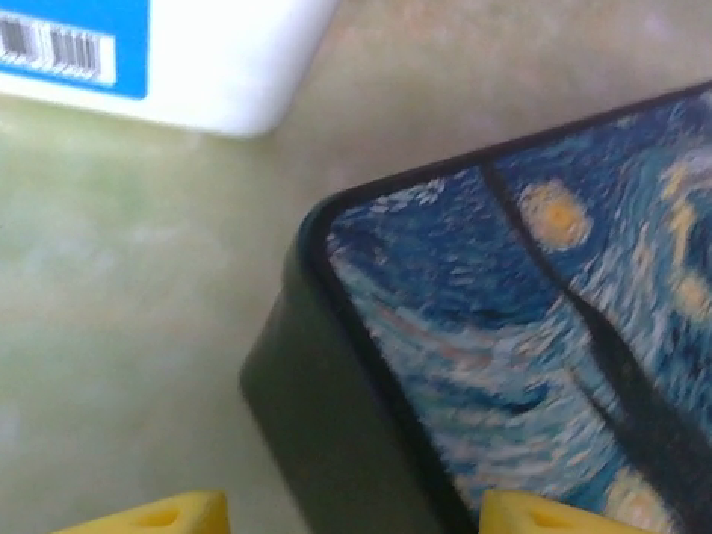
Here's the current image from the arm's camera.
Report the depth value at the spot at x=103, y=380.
About 16.6 centimeters from the camera.

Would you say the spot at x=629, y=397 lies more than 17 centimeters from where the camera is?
No.

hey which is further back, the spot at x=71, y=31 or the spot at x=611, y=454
The farther one is the spot at x=71, y=31.

